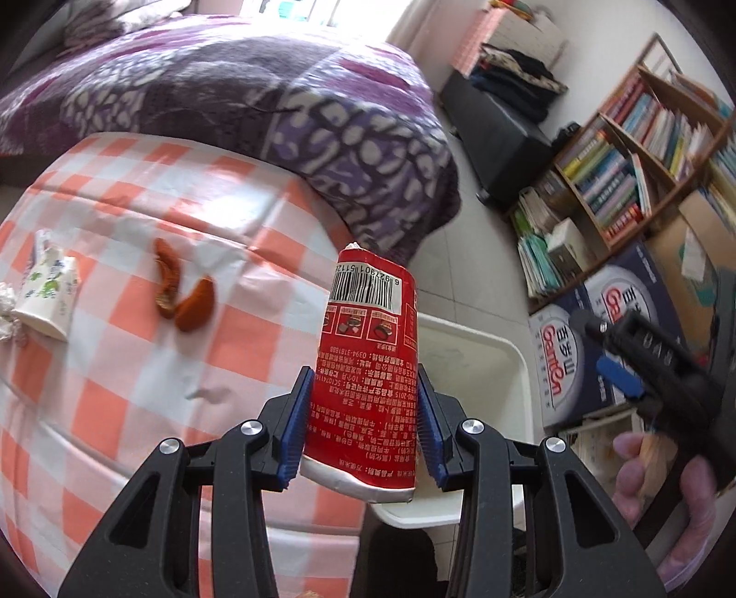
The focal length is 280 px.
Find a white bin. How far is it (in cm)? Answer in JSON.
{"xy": [479, 368], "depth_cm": 38.8}
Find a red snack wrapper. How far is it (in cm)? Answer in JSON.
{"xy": [361, 430], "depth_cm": 9.2}
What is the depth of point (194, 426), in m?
0.179
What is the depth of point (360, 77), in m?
0.439
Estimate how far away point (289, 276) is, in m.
0.282
